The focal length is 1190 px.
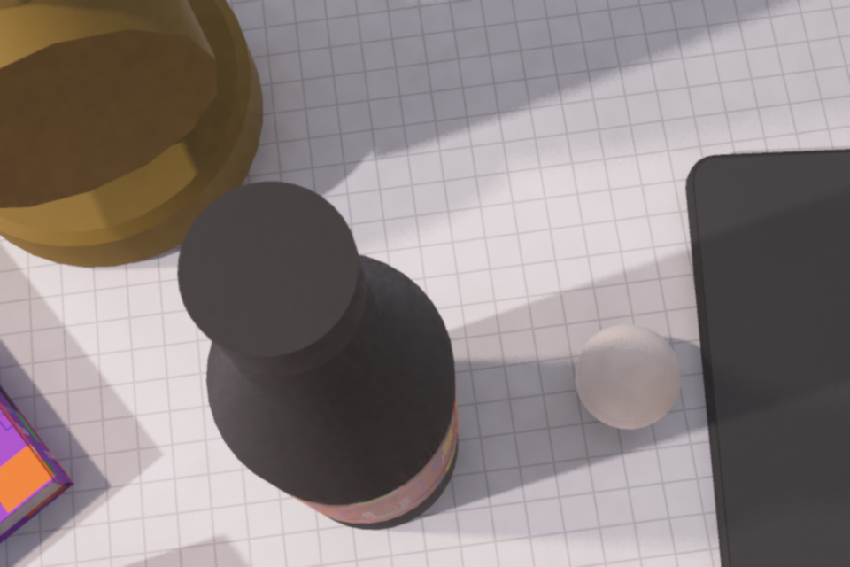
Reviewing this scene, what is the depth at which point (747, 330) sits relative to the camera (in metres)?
0.416

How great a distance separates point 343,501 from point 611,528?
5.84 inches

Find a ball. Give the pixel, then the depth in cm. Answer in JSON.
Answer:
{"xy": [628, 376], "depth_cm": 38.6}

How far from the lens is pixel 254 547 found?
0.411 m

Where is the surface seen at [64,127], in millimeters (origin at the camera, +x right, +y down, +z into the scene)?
(-104, -45, 342)

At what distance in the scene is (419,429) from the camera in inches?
10.69

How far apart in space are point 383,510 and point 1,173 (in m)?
0.149

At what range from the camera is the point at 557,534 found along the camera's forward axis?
0.408m

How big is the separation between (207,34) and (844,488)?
0.889ft

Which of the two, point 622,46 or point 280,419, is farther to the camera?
point 622,46

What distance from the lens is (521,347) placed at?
0.425 metres

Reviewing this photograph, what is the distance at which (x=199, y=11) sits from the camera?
0.425m

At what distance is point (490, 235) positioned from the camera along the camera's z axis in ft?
1.432

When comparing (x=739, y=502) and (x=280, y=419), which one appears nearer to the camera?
(x=280, y=419)

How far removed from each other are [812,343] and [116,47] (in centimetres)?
25.3

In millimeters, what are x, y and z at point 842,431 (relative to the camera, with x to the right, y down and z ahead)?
(143, 51, 406)

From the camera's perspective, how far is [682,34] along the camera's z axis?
0.455 metres

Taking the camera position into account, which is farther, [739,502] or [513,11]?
[513,11]
